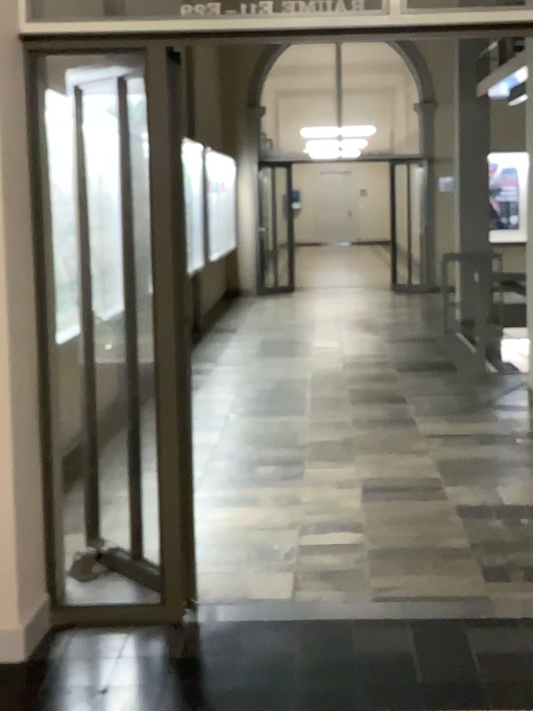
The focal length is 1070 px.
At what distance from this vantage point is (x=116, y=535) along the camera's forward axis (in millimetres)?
4698

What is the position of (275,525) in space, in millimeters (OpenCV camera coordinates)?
(43, 780, 5018)

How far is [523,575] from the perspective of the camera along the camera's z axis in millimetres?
4352

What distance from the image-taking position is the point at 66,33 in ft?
12.2

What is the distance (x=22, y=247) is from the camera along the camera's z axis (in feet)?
12.4

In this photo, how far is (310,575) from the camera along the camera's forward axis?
14.5 ft

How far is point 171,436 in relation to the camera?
4020mm

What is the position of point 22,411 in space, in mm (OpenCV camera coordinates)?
(-845, 191, 3771)

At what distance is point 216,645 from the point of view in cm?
377

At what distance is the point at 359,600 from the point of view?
4.15 m

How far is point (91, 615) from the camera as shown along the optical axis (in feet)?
13.2
